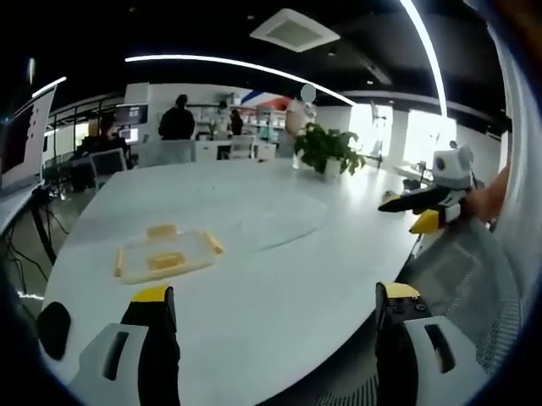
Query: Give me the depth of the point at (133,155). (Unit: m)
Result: 2.280 m.
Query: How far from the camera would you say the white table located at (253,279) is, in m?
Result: 0.256 m.
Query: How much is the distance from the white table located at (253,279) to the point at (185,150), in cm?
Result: 120.7 cm.
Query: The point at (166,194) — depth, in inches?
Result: 20.8 in.
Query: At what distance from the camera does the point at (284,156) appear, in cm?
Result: 213.6 cm.
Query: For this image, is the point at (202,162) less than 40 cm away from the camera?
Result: Nope.
